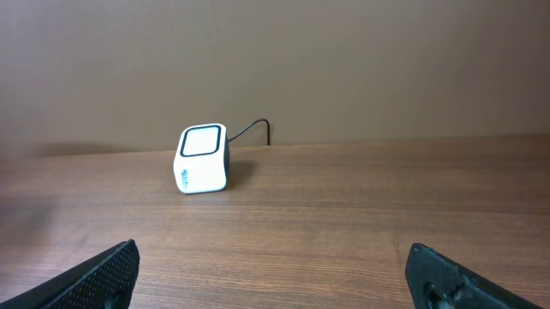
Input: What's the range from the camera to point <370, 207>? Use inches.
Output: 16.0
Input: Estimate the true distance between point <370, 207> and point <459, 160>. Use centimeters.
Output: 21.4
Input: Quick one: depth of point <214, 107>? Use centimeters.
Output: 63.2
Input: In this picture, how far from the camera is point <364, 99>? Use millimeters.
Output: 571
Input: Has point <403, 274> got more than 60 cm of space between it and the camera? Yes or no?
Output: no
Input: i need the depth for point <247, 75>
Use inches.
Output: 23.1
